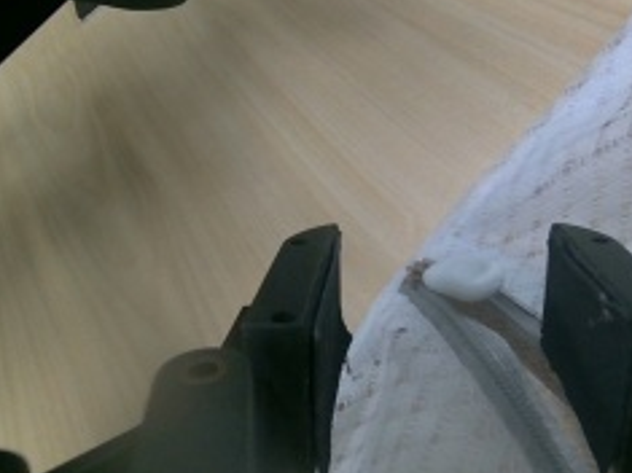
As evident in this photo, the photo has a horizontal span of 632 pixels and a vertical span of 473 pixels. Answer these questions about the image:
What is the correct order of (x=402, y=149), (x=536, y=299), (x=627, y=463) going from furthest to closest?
(x=402, y=149) > (x=536, y=299) > (x=627, y=463)

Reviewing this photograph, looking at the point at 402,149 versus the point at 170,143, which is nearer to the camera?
the point at 402,149

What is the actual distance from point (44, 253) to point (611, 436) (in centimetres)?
22.1

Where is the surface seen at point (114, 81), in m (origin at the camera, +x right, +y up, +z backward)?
(-0.089, 0.069, -0.274)

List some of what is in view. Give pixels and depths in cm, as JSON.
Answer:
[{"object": "grey zipper", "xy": [515, 420], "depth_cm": 11.2}]

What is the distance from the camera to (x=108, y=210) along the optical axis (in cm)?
22.8

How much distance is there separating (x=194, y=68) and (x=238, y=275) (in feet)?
0.35

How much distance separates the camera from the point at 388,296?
0.466 ft

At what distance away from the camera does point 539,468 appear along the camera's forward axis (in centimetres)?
10.5

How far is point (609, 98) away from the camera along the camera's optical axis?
12.8 centimetres

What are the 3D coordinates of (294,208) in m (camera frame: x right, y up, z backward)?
(-0.006, 0.008, -0.175)

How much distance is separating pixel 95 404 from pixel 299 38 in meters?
0.14

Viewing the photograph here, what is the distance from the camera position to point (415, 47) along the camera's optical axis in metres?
0.18

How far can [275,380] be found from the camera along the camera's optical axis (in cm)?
7.3

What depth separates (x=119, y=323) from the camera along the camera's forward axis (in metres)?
0.20

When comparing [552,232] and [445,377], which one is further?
[445,377]

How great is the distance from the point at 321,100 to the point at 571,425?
0.414ft

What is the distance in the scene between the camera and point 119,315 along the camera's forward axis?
0.20m
